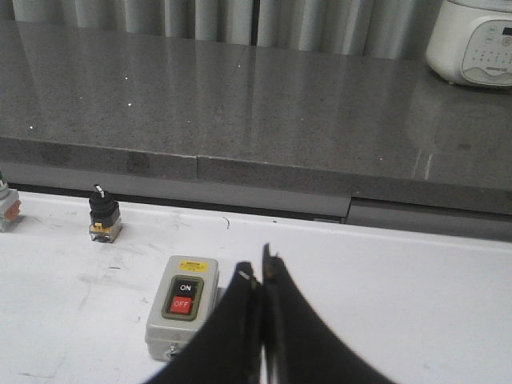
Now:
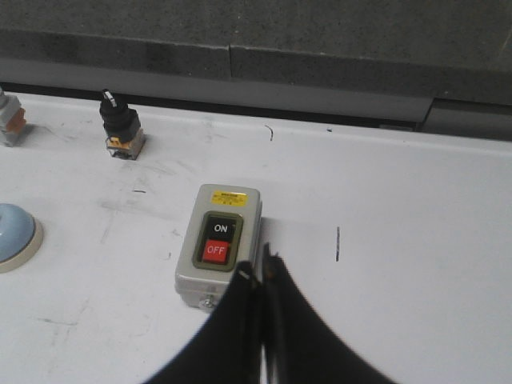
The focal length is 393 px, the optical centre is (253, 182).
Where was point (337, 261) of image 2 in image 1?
hidden
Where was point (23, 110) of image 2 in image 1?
[19, 202]
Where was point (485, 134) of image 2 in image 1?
[393, 226]
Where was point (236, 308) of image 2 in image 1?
on the gripper
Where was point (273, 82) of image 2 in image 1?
[229, 183]
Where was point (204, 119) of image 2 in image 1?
[172, 212]
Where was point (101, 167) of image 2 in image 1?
[82, 249]
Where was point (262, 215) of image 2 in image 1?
[219, 284]
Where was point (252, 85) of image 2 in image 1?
[213, 185]
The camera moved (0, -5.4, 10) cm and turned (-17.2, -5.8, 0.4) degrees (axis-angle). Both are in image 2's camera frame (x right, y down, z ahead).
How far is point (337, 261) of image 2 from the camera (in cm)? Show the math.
In image 1: hidden, so can't triangulate
Estimated depth ≈ 36.0 cm
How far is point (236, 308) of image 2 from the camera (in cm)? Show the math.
In image 1: it moves with the camera, so can't triangulate
Estimated depth ≈ 8.3 cm
